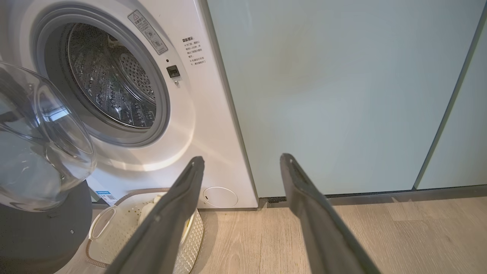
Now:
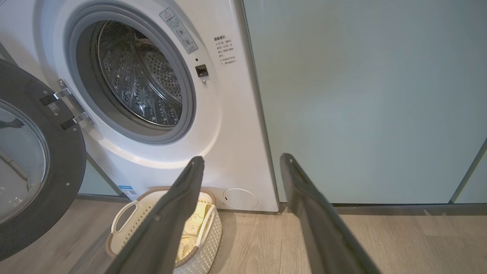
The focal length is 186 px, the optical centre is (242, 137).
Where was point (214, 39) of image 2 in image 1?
[183, 40]
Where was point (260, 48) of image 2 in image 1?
[227, 49]
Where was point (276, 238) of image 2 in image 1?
[256, 232]
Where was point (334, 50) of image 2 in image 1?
[296, 50]
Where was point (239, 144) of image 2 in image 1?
[215, 143]
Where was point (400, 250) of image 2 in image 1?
[371, 236]
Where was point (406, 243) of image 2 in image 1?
[376, 229]
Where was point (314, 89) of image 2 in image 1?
[281, 87]
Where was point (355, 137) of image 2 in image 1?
[322, 132]
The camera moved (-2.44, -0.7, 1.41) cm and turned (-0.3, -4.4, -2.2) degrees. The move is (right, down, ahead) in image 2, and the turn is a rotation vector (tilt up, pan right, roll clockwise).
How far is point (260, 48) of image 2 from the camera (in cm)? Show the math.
Same point in image 1: (227, 49)
Lens distortion: small
Without the rotation = (227, 49) rotated by (0.3, 4.4, 2.2) degrees = (245, 48)
Shift in x = 245 - 260 = -15 px
Pixels from centre = 245 - 242 = 3 px
Depth = (focal length * move right - pixels from centre * move ahead) / shift = (186 * (-2.44) - 3 * 1.41) / (-15) = (-453.84 - 4.23) / (-15) = -458.07 / (-15) = 30.5 cm
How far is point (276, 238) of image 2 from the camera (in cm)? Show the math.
Same point in image 1: (256, 232)
Lens distortion: small
Without the rotation = (256, 232) rotated by (0.3, 4.4, 2.2) degrees = (267, 232)
Shift in x = 267 - 276 = -9 px, too small to triangulate
Estimated depth: about 53.3 cm
